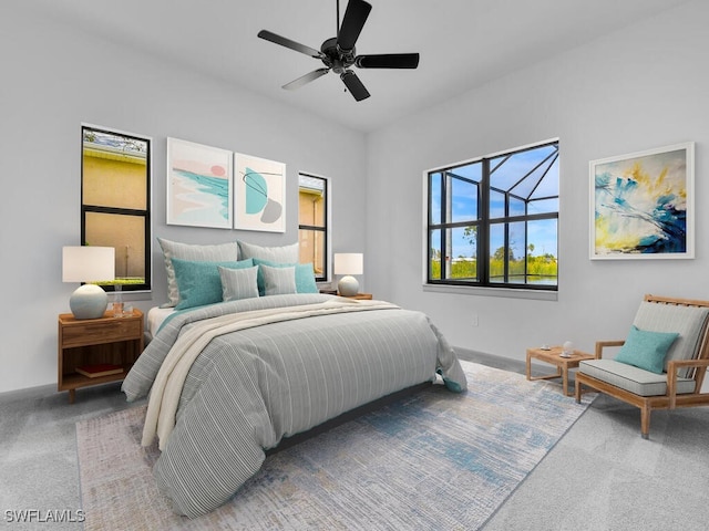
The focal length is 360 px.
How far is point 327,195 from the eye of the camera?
201 inches

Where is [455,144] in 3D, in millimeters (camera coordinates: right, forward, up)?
(1241, 4387, 1485)

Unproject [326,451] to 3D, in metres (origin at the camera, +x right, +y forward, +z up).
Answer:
(-0.16, 2.03, -1.06)

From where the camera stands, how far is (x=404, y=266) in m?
4.98

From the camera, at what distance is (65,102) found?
3016mm

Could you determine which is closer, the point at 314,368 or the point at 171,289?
the point at 314,368

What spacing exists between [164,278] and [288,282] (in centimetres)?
123

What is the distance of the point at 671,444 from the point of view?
6.91 feet

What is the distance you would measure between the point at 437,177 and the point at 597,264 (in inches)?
87.4

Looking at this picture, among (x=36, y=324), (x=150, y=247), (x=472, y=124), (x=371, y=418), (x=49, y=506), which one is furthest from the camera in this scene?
(x=472, y=124)

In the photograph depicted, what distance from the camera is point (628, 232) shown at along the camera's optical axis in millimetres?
3014

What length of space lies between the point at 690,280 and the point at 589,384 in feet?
3.80

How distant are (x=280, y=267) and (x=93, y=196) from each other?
1.76 meters

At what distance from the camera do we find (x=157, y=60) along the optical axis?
350 cm

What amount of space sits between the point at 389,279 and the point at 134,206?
10.6 ft

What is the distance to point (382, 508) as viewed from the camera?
1.56 meters

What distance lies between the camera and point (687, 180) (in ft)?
8.93

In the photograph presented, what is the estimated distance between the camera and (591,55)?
3256mm

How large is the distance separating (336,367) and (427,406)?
944 mm

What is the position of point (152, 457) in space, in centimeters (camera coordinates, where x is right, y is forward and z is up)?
(-110, 195, -104)

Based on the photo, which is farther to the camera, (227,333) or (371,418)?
(371,418)

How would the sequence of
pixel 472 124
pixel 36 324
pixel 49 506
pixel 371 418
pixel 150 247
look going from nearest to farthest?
pixel 49 506, pixel 371 418, pixel 36 324, pixel 150 247, pixel 472 124
